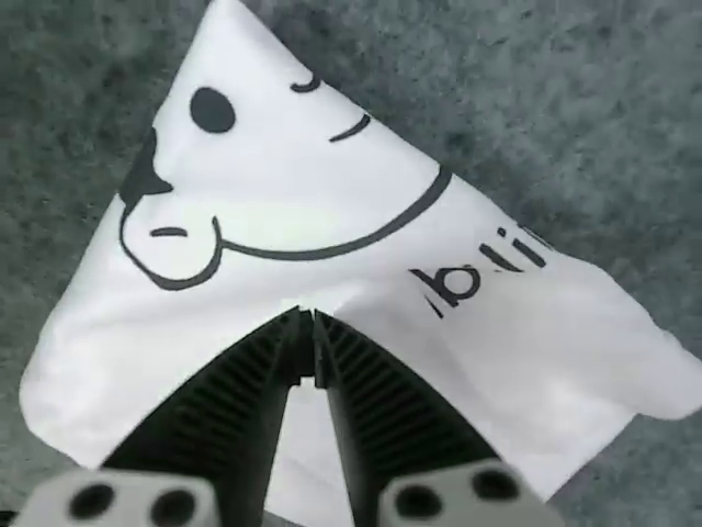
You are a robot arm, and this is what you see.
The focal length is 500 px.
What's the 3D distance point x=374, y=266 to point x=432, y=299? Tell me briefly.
The direct distance between point x=374, y=266 and point x=432, y=299 works out to 20 mm.
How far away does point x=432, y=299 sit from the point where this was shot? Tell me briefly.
From the viewpoint of this photo, point x=432, y=299 is 137 mm away.
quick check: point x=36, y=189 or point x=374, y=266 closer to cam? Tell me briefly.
Of the two, point x=36, y=189 and point x=374, y=266, the one nearest the camera is point x=374, y=266.
